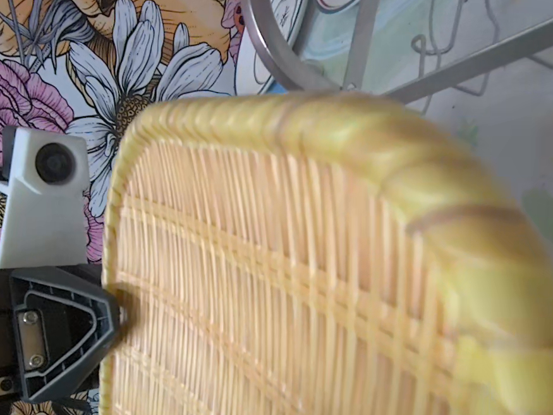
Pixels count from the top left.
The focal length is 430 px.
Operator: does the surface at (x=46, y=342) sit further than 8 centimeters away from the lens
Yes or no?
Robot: yes
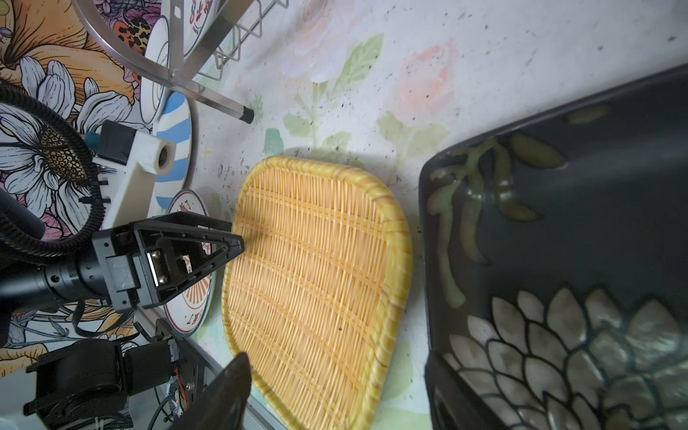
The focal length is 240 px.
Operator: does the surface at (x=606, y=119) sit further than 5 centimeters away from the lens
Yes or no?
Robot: yes
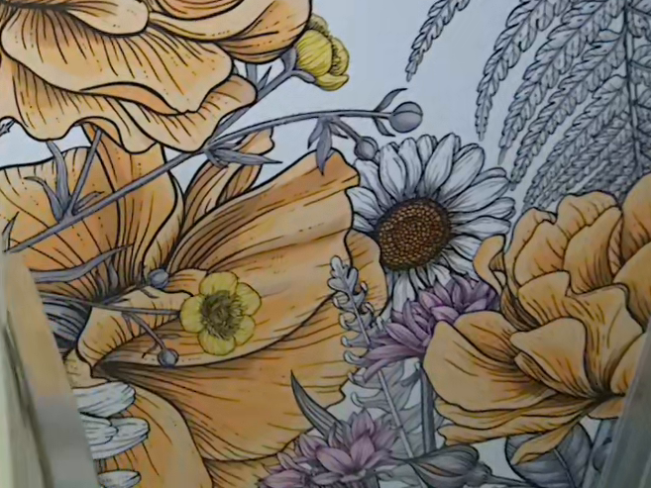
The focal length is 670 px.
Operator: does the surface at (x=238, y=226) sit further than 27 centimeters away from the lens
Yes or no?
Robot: yes
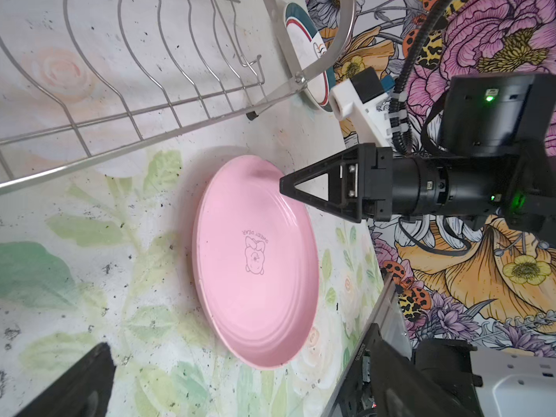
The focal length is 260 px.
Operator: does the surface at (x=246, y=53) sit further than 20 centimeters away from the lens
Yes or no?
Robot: yes
